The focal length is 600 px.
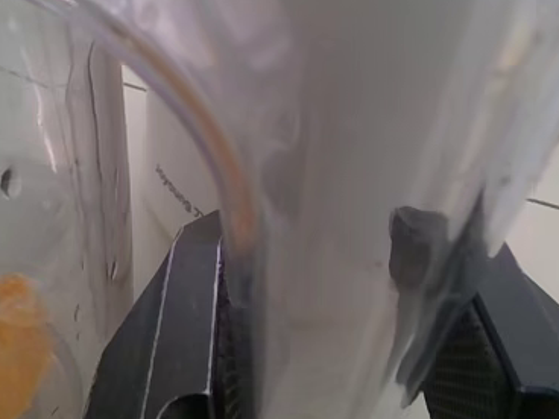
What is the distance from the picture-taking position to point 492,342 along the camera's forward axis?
0.066 metres

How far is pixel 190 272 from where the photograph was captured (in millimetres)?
69

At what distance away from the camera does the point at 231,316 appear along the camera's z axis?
6.9 centimetres

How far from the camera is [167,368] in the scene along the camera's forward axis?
61 millimetres

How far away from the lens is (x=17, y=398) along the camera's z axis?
0.370ft

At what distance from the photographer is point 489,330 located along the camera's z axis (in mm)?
67

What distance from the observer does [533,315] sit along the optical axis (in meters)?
0.069

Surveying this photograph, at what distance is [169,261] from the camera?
0.229 feet

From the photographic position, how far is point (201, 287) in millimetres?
67
